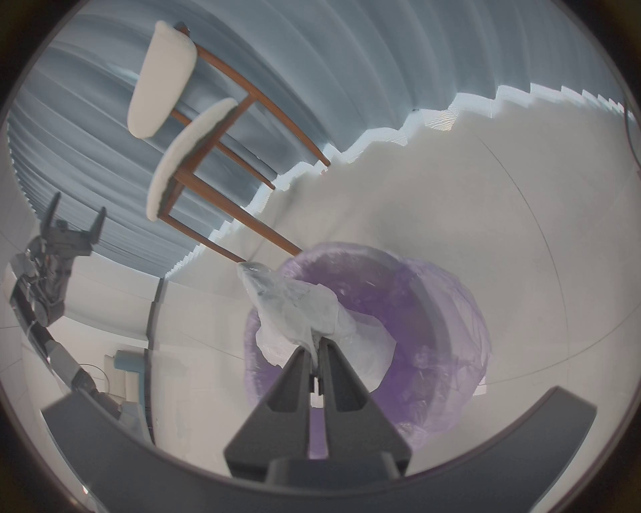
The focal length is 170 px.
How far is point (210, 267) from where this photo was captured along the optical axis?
1028 millimetres

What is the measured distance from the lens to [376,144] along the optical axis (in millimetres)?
553

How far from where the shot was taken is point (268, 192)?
0.891 metres

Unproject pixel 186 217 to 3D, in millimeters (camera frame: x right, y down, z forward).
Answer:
(-925, -269, 997)

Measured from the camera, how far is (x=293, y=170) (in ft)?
2.573

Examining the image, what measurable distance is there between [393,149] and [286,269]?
551 mm

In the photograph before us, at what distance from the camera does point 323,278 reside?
204 mm

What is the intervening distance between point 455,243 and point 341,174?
451mm

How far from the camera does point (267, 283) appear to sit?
0.323ft

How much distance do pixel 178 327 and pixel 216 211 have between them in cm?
104.4

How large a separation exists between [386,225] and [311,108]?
1.443 ft

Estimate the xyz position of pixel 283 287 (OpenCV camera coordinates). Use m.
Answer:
(-0.022, 0.018, 0.099)

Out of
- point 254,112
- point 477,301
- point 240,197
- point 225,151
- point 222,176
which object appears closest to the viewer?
point 477,301

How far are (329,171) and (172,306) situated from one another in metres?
1.971

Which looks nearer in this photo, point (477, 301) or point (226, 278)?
point (477, 301)

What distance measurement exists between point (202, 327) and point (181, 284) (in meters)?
0.901

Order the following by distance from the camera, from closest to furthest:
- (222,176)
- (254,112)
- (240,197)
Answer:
(254,112) < (222,176) < (240,197)

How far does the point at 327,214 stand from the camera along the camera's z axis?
22.08 inches

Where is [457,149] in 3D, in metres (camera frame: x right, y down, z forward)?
(0.388, -0.304, 0.357)

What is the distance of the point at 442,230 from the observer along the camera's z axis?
13.00 inches

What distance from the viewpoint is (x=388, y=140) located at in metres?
0.523

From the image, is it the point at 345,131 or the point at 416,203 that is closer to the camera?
the point at 416,203

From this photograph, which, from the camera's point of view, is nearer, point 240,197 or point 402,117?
point 402,117
